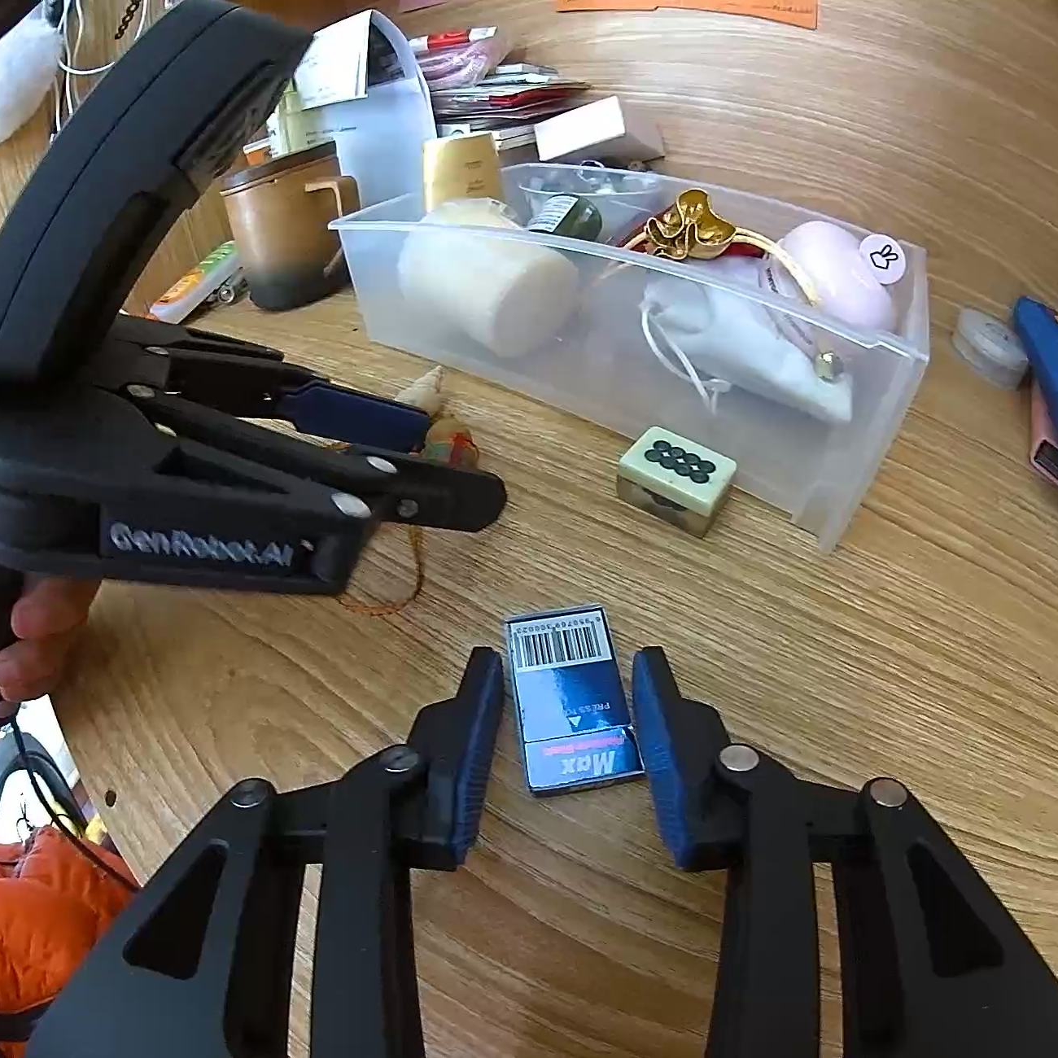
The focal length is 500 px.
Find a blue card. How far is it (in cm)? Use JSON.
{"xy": [571, 701], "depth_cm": 11.5}
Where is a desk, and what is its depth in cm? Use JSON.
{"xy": [897, 692], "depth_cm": 11.8}
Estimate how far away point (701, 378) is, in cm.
14.4
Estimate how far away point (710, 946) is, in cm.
8.1
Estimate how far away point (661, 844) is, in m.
0.098
